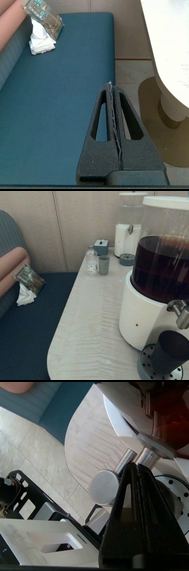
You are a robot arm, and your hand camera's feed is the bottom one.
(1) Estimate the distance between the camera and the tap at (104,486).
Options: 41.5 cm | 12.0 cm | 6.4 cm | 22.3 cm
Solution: 12.0 cm
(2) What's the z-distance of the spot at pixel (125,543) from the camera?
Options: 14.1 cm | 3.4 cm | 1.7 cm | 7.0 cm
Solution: 7.0 cm
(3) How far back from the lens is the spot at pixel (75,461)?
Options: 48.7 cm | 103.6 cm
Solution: 48.7 cm
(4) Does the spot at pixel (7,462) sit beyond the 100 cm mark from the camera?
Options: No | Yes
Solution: Yes
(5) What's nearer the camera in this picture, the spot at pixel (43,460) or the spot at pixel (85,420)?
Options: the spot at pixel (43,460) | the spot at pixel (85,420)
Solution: the spot at pixel (85,420)
